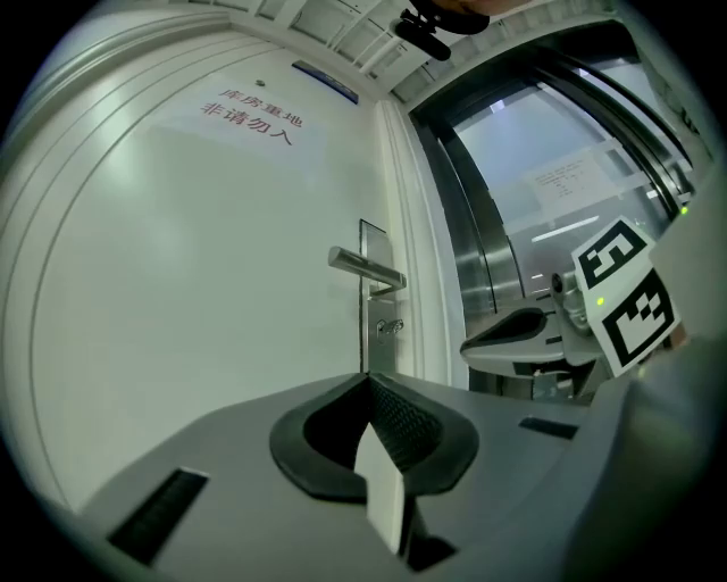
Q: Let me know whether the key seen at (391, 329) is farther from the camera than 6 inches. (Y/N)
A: Y.
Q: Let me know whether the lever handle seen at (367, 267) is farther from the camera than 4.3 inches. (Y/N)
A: Y.
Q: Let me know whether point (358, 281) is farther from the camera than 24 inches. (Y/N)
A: N.
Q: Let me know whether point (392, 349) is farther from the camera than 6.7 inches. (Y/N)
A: Y.
